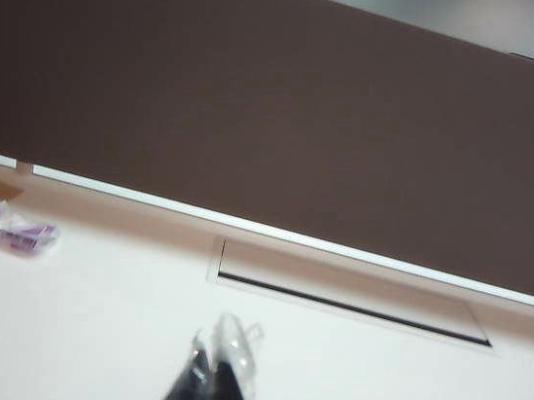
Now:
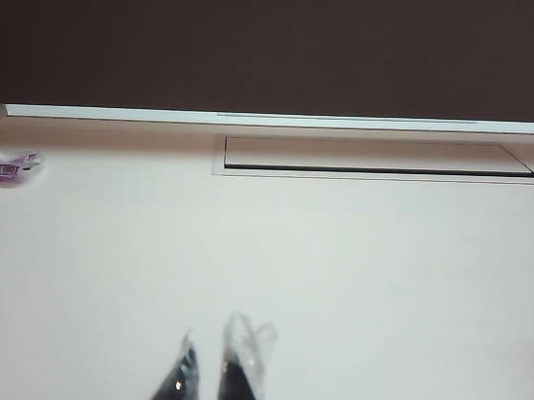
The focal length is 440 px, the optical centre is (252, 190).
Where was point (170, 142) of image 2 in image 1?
[174, 236]
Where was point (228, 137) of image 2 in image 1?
[226, 240]
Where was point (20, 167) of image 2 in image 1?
[38, 242]
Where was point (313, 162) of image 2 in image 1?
[298, 285]
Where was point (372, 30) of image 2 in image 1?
[371, 181]
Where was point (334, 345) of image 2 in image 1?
out of view
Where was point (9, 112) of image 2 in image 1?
[34, 170]
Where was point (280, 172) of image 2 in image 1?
[267, 291]
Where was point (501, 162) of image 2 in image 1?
[462, 322]
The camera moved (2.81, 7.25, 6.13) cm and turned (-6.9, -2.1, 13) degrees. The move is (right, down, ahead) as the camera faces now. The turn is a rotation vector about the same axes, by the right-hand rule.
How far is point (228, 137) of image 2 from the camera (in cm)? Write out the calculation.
Same point in image 1: (226, 240)
Lens distortion: small
With the camera's turn undone = (226, 240) rotated by (6.9, 2.1, -13) degrees = (248, 190)
Parallax in y = 190 − 137 = 53 px
Pixels from centre = 190 − 190 = 0 px
Depth = (focal length × move down − pixels from centre × move ahead) ÷ parallax = (440 × 7.25 − 0 × 6.13) ÷ 53 = (3190 − 0) ÷ 53 = 3190 ÷ 53 = 60.2 cm
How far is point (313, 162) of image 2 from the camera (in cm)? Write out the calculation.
Same point in image 1: (298, 285)
Lens distortion: small
With the camera's turn undone = (298, 285) rotated by (6.9, 2.1, -13) degrees = (327, 217)
Parallax in y = 217 − 162 = 55 px
Pixels from centre = 217 − 190 = 27 px
Depth = (focal length × move down − pixels from centre × move ahead) ÷ parallax = (440 × 7.25 − 27 × 6.13) ÷ 55 = (3190 − 165.51) ÷ 55 = 3024.49 ÷ 55 = 55.0 cm
